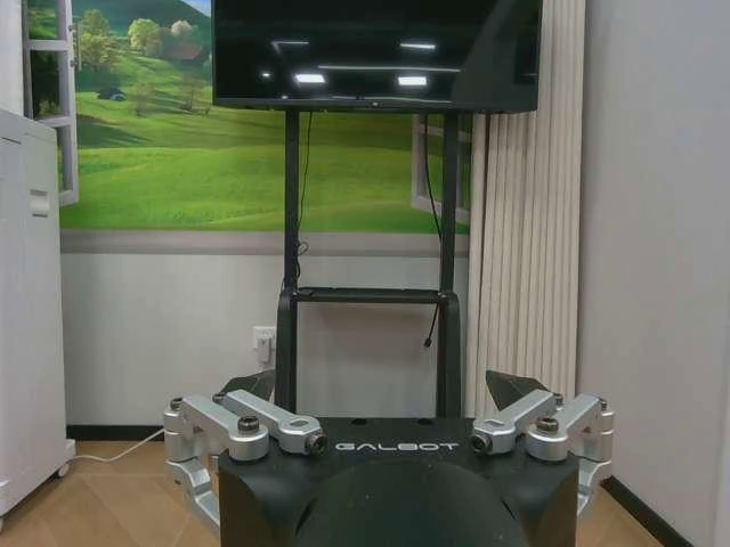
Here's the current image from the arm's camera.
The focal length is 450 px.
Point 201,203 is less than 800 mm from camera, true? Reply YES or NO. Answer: NO
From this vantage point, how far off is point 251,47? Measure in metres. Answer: 1.30 m
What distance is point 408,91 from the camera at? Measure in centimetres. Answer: 132 cm
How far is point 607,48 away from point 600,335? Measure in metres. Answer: 0.91 m
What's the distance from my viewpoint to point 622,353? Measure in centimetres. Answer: 132 cm
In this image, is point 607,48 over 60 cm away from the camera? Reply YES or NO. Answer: YES
